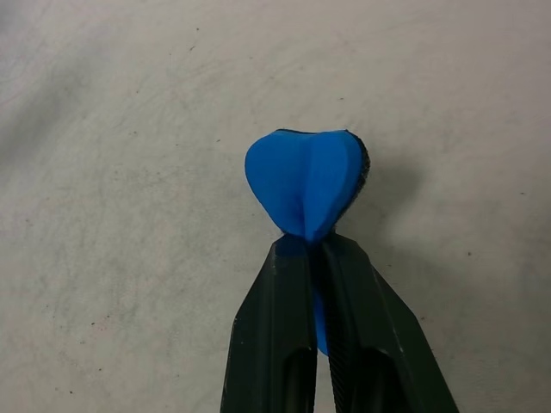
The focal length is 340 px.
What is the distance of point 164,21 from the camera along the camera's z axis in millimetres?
182

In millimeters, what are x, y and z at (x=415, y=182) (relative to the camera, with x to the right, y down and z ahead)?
(48, -8, 113)

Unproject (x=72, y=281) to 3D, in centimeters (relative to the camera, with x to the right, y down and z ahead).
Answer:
(-8.4, 3.2, 14.3)

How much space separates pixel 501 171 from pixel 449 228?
2.6cm

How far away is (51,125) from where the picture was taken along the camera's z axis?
0.175 m

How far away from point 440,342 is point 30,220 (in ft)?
0.576

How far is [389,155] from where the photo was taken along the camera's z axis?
0.396 feet

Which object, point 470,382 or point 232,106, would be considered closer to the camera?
point 470,382

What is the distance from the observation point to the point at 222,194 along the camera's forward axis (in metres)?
0.139

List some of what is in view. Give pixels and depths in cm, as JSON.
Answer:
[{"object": "blue eraser", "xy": [306, 180], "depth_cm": 9.2}]

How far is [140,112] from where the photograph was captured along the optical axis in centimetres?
16.6

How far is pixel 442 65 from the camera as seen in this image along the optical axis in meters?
0.129

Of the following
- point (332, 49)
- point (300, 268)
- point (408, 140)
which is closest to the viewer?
point (300, 268)

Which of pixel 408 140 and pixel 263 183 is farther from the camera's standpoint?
pixel 408 140

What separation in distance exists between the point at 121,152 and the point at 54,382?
9.9 cm

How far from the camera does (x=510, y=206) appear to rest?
10.4 cm

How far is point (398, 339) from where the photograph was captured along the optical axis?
0.062 meters
